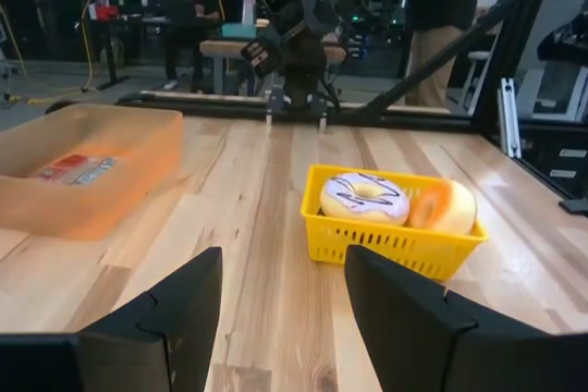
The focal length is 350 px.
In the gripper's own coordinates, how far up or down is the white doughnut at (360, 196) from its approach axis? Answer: down by 5.4 cm
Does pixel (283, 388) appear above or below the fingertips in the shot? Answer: below
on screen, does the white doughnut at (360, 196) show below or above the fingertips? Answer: above
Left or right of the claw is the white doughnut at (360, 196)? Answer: right
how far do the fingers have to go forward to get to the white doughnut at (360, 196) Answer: 21.2 cm
